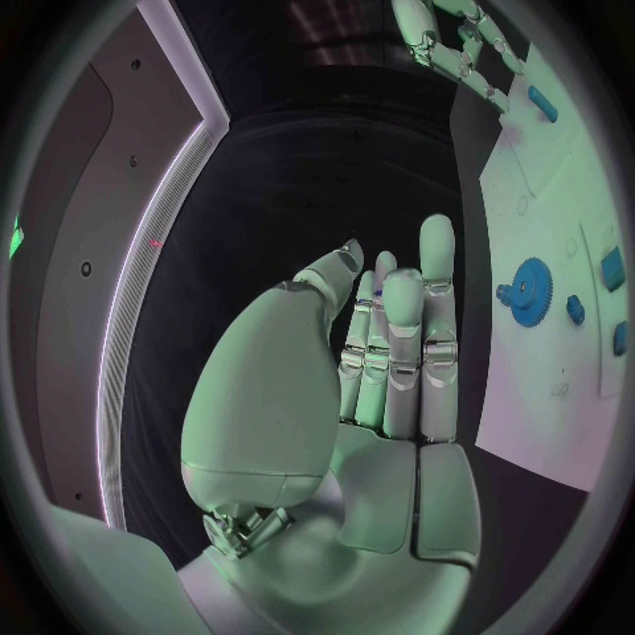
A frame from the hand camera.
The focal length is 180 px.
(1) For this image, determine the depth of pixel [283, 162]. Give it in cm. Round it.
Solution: 82 centimetres
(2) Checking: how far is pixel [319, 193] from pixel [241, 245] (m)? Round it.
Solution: 0.40 metres
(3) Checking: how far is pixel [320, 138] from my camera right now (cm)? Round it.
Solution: 80 centimetres
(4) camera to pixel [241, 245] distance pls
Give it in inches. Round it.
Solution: 30 inches
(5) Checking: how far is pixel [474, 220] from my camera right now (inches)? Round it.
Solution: 10 inches
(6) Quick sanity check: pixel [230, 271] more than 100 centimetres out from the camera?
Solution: no
